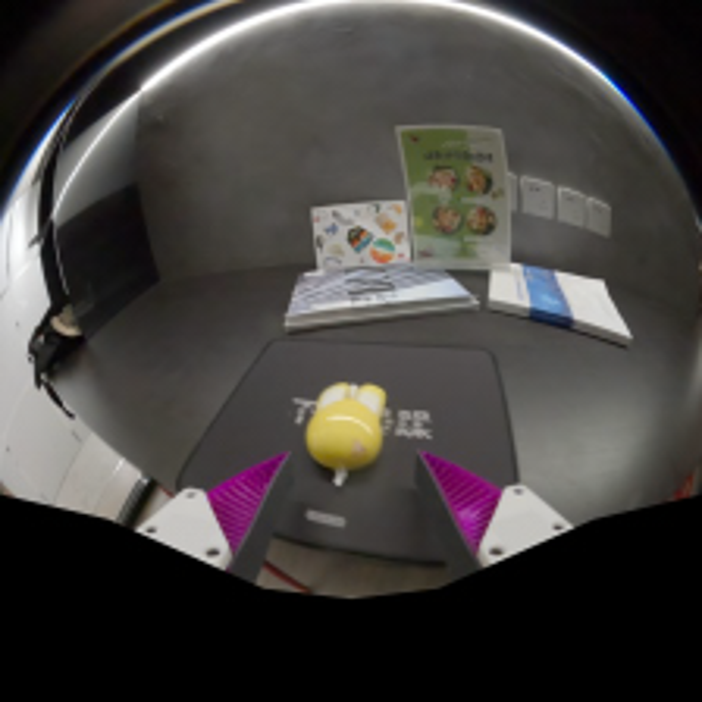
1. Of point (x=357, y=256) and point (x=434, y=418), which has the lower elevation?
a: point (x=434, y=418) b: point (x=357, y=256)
a: point (x=434, y=418)
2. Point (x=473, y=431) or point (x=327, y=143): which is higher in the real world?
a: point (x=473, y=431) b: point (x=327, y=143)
b: point (x=327, y=143)
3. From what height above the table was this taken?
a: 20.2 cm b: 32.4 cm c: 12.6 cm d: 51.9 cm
a: 20.2 cm
